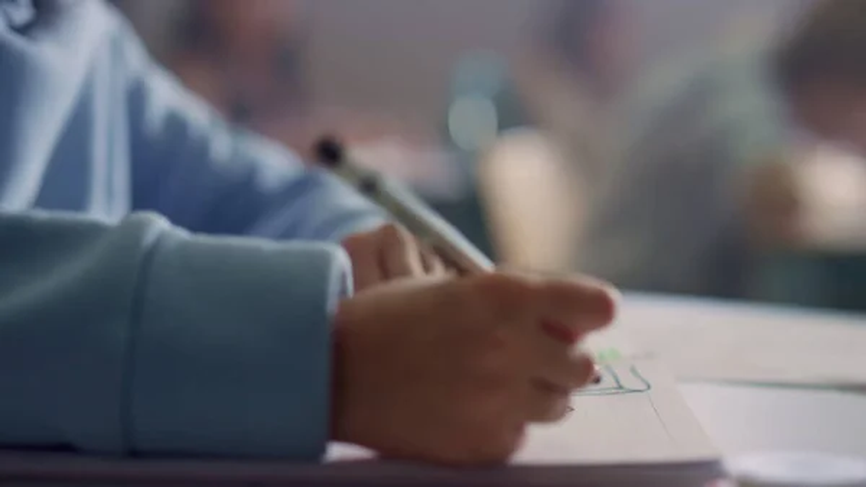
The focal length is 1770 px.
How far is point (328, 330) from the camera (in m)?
0.65
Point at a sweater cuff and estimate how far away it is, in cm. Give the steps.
Pixel: (233, 347)
Opposite edges: (181, 454), (287, 243)
Apparent span = sqrt((287 - 181)**2 + (454 - 243)**2) = 236 px
True span ~ 8.7 cm
Depth = focal length * true span / apparent span = 1770 * 8.7 / 236 = 65.2 cm
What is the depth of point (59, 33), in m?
0.90
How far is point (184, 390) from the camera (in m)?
0.65
